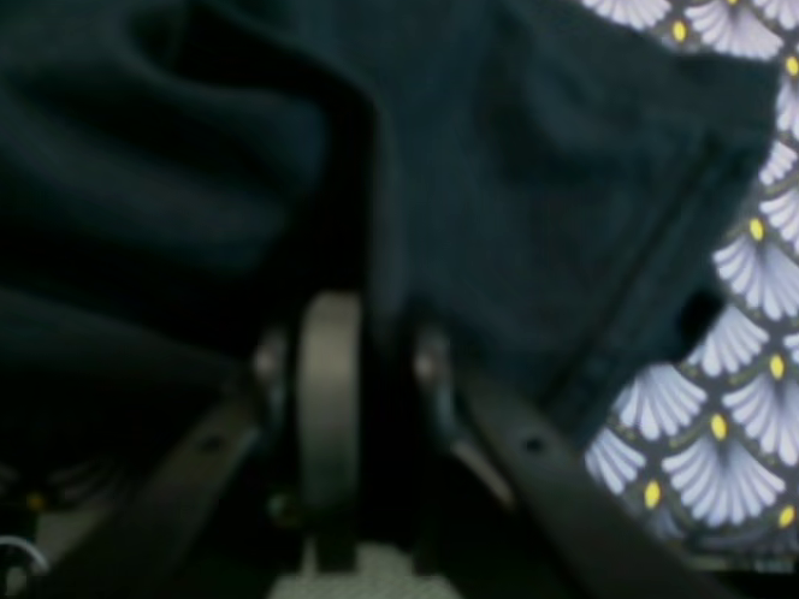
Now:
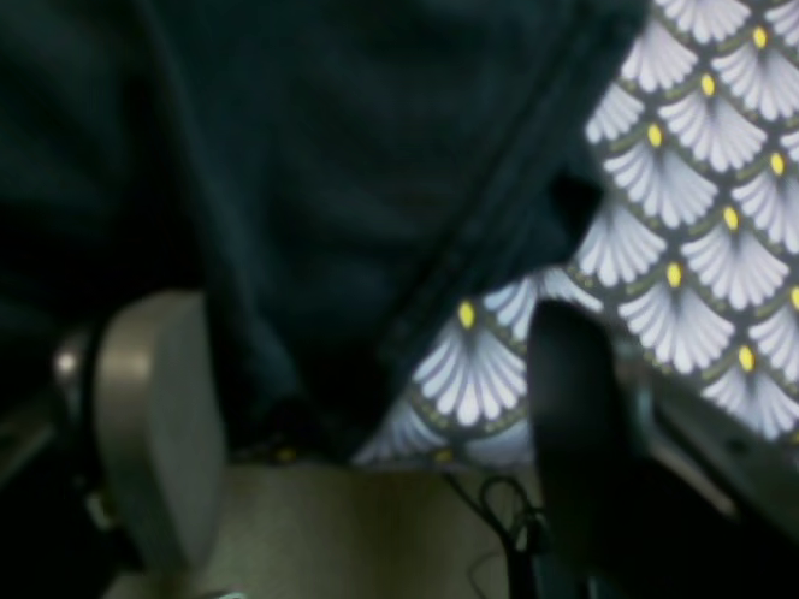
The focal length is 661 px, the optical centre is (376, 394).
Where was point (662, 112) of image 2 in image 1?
[763, 207]
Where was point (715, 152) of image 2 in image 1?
out of view
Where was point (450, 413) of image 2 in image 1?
hidden
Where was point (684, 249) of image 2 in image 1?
[786, 341]
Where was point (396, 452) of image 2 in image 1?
hidden
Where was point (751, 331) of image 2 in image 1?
out of view
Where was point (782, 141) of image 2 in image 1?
out of view
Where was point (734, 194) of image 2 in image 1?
out of view
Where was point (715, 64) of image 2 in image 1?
out of view
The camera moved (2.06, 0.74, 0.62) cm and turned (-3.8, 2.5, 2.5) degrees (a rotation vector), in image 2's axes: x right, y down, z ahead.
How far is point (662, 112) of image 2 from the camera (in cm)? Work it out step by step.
Match in image 1: (763, 207)
Lens distortion: small
With the camera's turn undone = (763, 207) rotated by (3.8, -2.5, -2.5) degrees = (724, 148)
Parallax in x = 724 - 662 = 62 px
Pixels from centre = 724 - 376 = 348 px
Depth = (focal length * move right - pixels from centre * move ahead) / parallax = (661 * 2.06 - 348 * 0.62) / 62 = (1361.66 - 215.76) / 62 = 1145.9 / 62 = 18.5 cm
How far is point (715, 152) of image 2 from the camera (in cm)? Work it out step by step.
Match in image 1: out of view, so can't triangulate
Depth ≈ 18.1 cm
